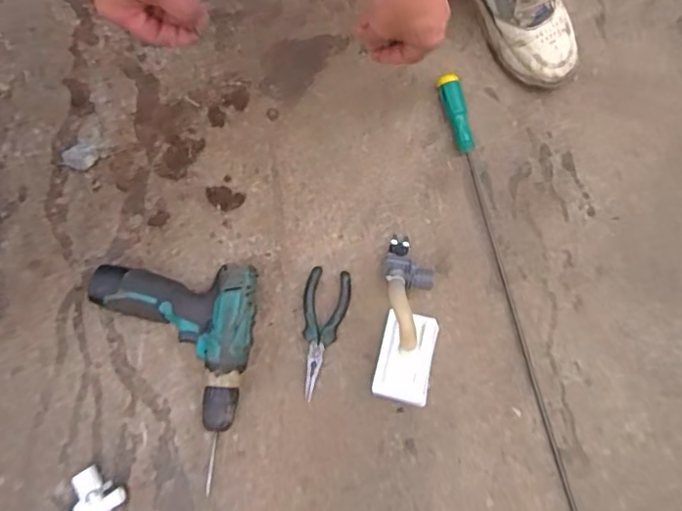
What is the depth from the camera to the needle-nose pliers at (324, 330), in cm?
71.9
